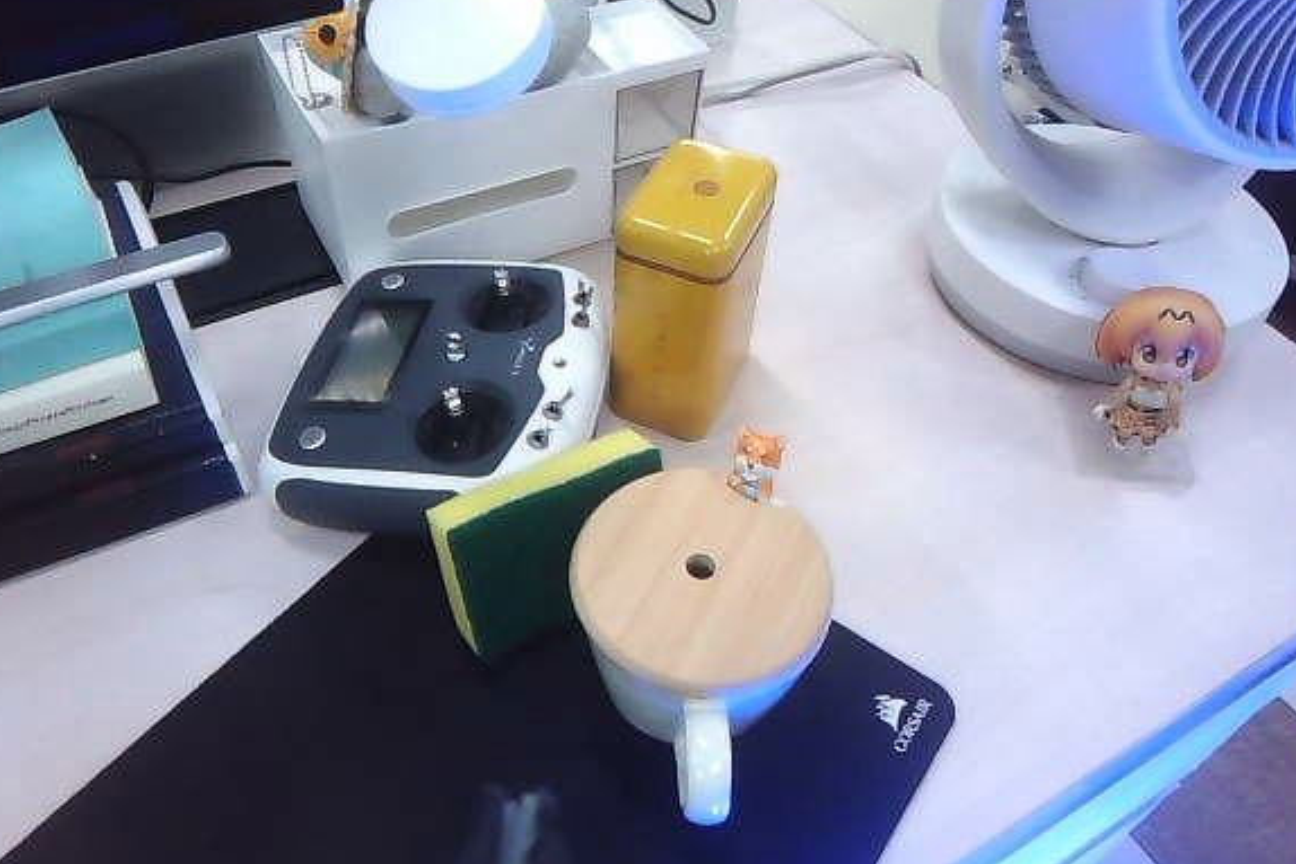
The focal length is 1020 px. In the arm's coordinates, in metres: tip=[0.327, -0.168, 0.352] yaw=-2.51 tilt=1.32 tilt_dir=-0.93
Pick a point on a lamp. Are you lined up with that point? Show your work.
Lamp: pixel (488, 28)
Where the gripper would land if it went straight down: below the image
Gap right in the image ≈ -0.041 m
Gap up in the image ≈ 0.313 m
Image right, in the arm's axes = (cos(yaw), sin(yaw)) = (cos(-2.51), sin(-2.51)) = (-0.807, -0.590)
Image up, in the arm's axes = (-sin(yaw), cos(yaw)) = (0.590, -0.807)
Move = gap right × image right + gap up × image up = -0.041 × (-0.807, -0.590) + 0.313 × (0.590, -0.807) = (0.218, -0.228) m
New position = tip + move = (0.327, -0.168) + (0.218, -0.228) = (0.545, -0.396) m
Length of the move = √(0.218² + (-0.228)²) = 0.315 m
Lined up (within 0.02 m)? 0.315 ≥ 0.02, so no
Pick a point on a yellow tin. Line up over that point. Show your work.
Yellow tin: pixel (689, 310)
Where the gripper would land if it went straight down: below the image
Gap right in the image ≈ 0.036 m
Gap up in the image ≈ 0.348 m
Image right, in the arm's axes = (cos(yaw), sin(yaw)) = (cos(-2.51), sin(-2.51)) = (-0.807, -0.590)
Image up, in the arm's axes = (-sin(yaw), cos(yaw)) = (0.590, -0.807)
Move = gap right × image right + gap up × image up = 0.036 × (-0.807, -0.590) + 0.348 × (0.590, -0.807) = (0.176, -0.302) m
New position = tip + move = (0.327, -0.168) + (0.176, -0.302) = (0.503, -0.470) m
Length of the move = √(0.176² + (-0.302)²) = 0.350 m
Lined up already (within 0.02 m)? 0.350 ≥ 0.02, so no
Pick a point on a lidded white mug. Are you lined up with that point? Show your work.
Lidded white mug: pixel (701, 589)
Where the gripper would land if it went straight down: below the image
Gap right in the image ≈ 0.035 m
Gap up in the image ≈ 0.196 m
Image right, in the arm's axes = (cos(yaw), sin(yaw)) = (cos(-2.51), sin(-2.51)) = (-0.807, -0.590)
Image up, in the arm's axes = (-sin(yaw), cos(yaw)) = (0.590, -0.807)
Move = gap right × image right + gap up × image up = 0.035 × (-0.807, -0.590) + 0.196 × (0.590, -0.807) = (0.087, -0.179) m
New position = tip + move = (0.327, -0.168) + (0.087, -0.179) = (0.414, -0.347) m
Length of the move = √(0.087² + (-0.179)²) = 0.199 m
Lined up (within 0.02 m)? 0.199 ≥ 0.02, so no
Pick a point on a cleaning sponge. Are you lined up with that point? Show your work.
Cleaning sponge: pixel (543, 538)
Where the gripper would land if it went straight down: below the image
Gap right in the image ≈ -0.030 m
Gap up in the image ≈ 0.239 m
Image right, in the arm's axes = (cos(yaw), sin(yaw)) = (cos(-2.51), sin(-2.51)) = (-0.807, -0.590)
Image up, in the arm's axes = (-sin(yaw), cos(yaw)) = (0.590, -0.807)
Move = gap right × image right + gap up × image up = -0.030 × (-0.807, -0.590) + 0.239 × (0.590, -0.807) = (0.165, -0.175) m
New position = tip + move = (0.327, -0.168) + (0.165, -0.175) = (0.492, -0.343) m
Length of the move = √(0.165² + (-0.175)²) = 0.241 m
Lined up (within 0.02 m)? 0.241 ≥ 0.02, so no
